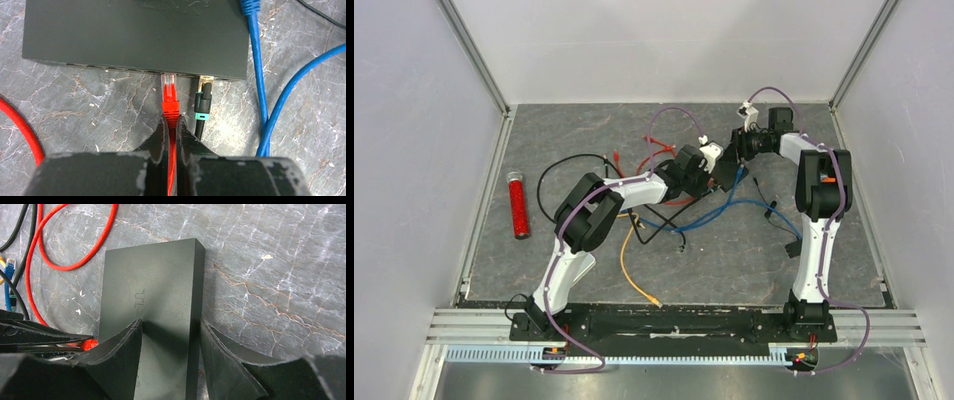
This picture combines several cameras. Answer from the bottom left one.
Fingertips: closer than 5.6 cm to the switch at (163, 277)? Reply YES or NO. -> YES
